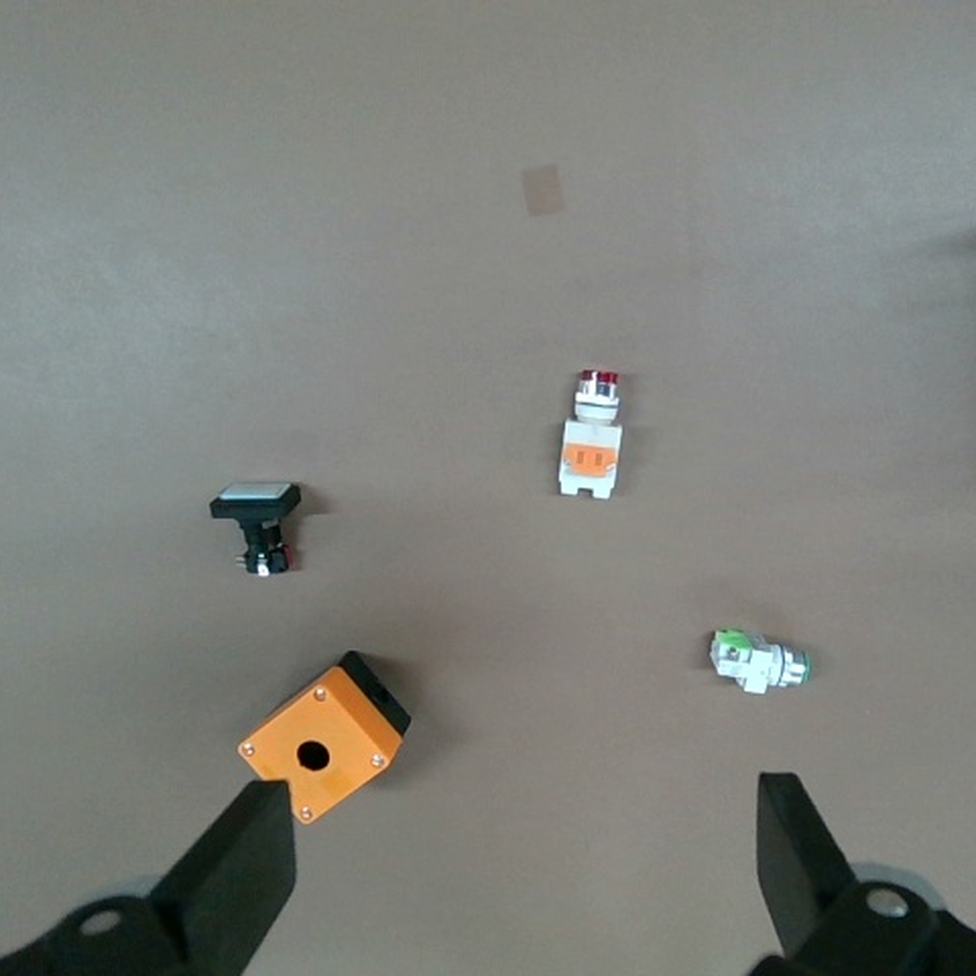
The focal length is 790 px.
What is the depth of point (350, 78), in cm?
50.0
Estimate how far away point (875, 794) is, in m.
0.58
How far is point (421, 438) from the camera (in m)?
0.54
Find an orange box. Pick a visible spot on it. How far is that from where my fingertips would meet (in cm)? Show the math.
Where the fingertips would meet: at (530, 794), depth ≈ 16.4 cm
Orange box: at (336, 733), depth ≈ 51.3 cm
Ahead = object depth - fingertip depth = 51.3 - 16.4 = 34.9 cm
Right of the fingertips ≈ -14.9 cm
Down from the fingertips ≈ 9.2 cm
Straight-line distance = sqrt(ahead^2 + right^2 + down^2) = sqrt(34.9^2 + (-14.9)^2 + 9.2^2) = 39.0 cm
